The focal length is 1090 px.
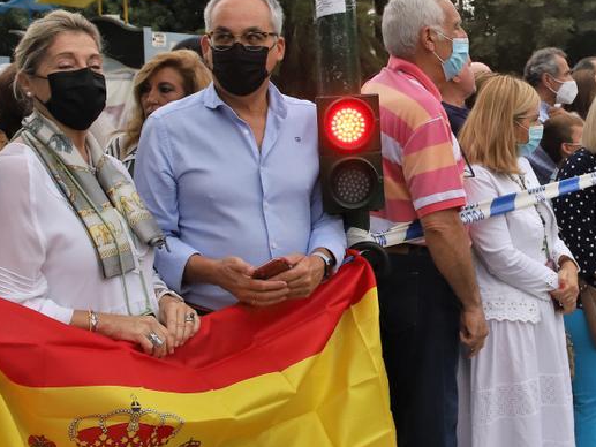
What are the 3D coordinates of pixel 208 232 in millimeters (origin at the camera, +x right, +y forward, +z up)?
(-283, 3503, -28)

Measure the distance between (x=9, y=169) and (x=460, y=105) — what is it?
2238mm

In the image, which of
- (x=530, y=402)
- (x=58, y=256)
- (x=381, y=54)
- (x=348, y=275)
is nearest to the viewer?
(x=58, y=256)

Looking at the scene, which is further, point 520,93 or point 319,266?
point 520,93

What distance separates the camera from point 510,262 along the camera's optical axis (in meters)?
4.25

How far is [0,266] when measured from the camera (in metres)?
2.87

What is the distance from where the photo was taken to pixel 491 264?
429 centimetres

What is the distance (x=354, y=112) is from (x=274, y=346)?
804mm

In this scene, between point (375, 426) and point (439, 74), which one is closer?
point (375, 426)

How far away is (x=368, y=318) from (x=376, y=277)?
0.36 meters

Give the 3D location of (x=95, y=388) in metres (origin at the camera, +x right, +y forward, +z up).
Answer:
(-0.51, 2.80, -0.42)

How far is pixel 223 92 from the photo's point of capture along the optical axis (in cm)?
361

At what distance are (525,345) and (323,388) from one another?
48.4 inches

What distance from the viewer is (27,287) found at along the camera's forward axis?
289 centimetres

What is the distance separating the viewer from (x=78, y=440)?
2792mm

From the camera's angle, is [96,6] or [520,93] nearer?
[520,93]

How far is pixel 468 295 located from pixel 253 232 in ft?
3.25

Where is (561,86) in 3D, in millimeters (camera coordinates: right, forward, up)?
(1555, 6296, 807)

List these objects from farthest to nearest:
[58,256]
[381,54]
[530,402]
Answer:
[381,54] → [530,402] → [58,256]

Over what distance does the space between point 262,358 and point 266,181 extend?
0.61 meters

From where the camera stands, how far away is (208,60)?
3671mm

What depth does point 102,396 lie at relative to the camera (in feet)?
9.21

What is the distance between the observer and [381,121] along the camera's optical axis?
3.96m
